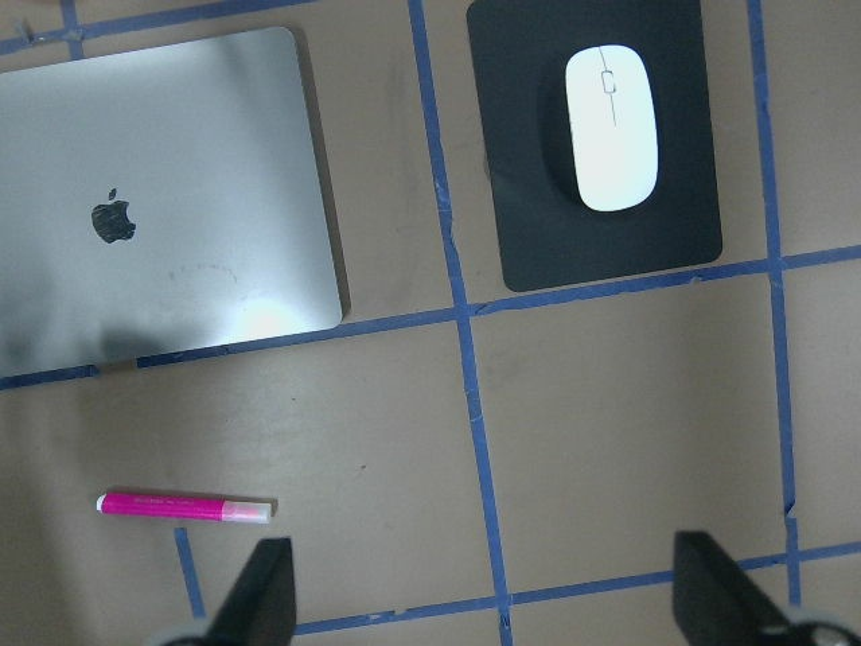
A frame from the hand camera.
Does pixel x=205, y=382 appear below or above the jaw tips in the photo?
above
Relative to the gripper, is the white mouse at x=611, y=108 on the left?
no
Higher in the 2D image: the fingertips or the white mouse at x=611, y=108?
the white mouse at x=611, y=108
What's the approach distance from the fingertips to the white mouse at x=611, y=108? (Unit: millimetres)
284
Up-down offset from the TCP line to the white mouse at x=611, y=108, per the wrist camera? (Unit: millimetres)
up by 176
